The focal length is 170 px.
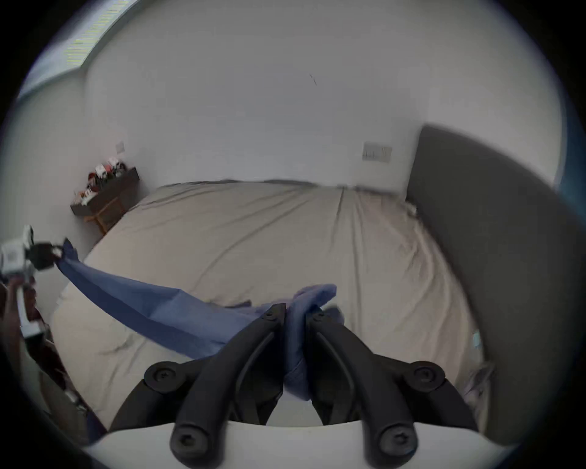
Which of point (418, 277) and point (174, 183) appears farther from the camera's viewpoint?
point (174, 183)

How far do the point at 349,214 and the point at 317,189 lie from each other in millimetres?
310

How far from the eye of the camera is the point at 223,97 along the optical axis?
758 millimetres

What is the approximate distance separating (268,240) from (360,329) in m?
0.45

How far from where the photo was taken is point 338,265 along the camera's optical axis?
566mm

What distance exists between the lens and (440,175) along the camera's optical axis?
0.57 meters

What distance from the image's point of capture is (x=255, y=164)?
3.407 feet

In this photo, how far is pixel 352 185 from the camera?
3.432ft

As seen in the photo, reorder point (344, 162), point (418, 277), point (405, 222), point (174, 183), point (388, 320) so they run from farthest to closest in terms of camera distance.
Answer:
point (174, 183), point (344, 162), point (405, 222), point (418, 277), point (388, 320)

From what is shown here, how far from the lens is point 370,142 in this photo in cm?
84.8

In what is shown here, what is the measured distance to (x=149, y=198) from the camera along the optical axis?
1056 mm

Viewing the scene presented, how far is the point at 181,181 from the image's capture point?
1166 mm

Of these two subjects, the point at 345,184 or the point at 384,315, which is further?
the point at 345,184

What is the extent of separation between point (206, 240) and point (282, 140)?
0.70 m

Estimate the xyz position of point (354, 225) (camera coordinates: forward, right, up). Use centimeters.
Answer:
(73.4, 27.2, 4.1)

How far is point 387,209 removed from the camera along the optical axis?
0.85 m

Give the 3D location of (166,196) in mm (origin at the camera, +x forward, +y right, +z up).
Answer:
(1034, -921, 279)

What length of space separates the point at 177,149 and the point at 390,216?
4.790 feet

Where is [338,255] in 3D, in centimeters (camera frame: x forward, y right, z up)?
(60.1, 16.3, -7.4)

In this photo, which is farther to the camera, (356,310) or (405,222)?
(405,222)

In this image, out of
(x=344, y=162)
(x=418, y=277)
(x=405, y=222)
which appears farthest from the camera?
(x=344, y=162)

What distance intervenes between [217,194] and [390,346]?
3.664 feet

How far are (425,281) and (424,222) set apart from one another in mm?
388
